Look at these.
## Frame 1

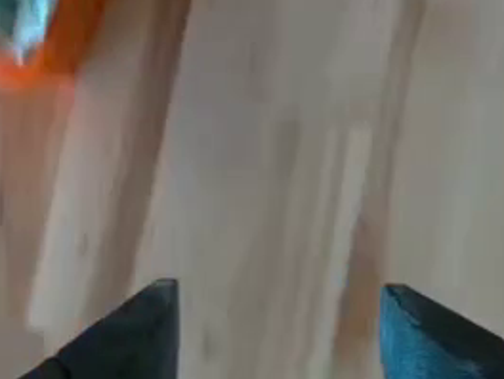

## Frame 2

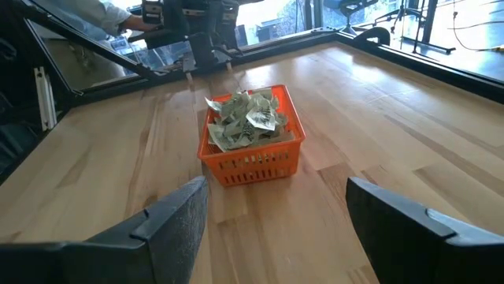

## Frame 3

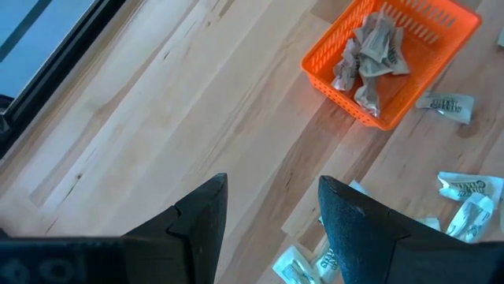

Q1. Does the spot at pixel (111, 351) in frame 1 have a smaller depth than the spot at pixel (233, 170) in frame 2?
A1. yes

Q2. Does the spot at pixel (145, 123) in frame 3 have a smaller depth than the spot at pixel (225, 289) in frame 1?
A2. no

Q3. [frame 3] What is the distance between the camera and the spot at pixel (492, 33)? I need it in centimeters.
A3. 30.6cm

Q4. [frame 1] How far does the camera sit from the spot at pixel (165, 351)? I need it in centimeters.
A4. 9.1cm

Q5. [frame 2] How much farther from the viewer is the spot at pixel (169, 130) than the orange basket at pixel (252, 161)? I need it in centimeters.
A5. 17.6cm

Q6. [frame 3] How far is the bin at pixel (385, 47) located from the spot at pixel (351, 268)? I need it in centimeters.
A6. 29.0cm

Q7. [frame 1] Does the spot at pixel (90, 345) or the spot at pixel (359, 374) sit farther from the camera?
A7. the spot at pixel (359, 374)

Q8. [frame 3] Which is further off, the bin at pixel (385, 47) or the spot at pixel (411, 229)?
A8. the bin at pixel (385, 47)

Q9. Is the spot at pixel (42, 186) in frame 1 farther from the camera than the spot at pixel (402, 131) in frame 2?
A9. no

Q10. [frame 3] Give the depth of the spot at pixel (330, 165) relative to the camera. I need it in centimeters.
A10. 30.3cm

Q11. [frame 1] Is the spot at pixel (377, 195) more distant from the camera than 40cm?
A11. no

